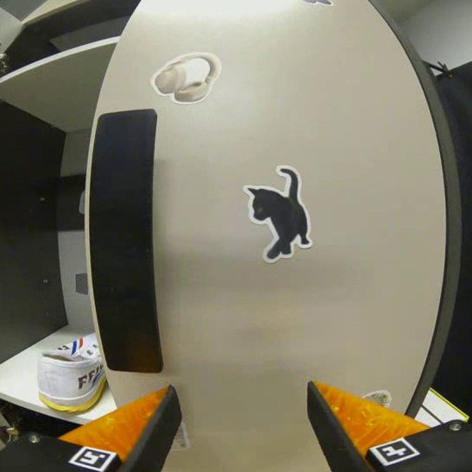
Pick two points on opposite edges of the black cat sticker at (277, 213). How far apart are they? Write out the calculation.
True span ~ 3.5 cm
Opposite edges: (250, 220), (306, 207)
Span in the image = sqrt((306 - 250)**2 + (220 - 207)**2) = 57 px
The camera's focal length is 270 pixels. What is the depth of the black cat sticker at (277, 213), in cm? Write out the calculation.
Distance from the camera = focal length * true span / span in the image = 270 * 3.5 / 57 = 16.6 cm
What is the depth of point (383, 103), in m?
0.151
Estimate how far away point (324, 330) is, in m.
0.170
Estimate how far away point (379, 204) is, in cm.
16.1
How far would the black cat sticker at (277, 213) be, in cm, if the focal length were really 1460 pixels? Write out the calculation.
Distance from the camera = focal length * true span / span in the image = 1460 * 3.5 / 57 = 89.6 cm
